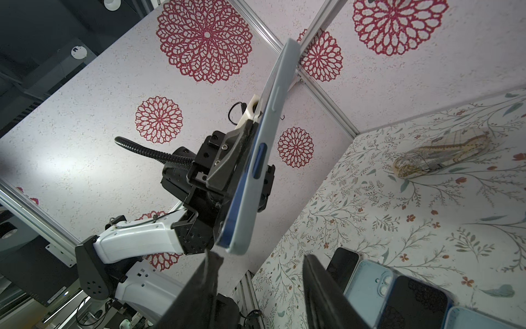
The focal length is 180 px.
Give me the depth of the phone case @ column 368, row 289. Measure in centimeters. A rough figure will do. 33
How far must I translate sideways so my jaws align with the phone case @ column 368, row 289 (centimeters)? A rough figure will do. right 19
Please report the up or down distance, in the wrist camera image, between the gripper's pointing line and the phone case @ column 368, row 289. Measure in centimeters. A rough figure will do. down 25
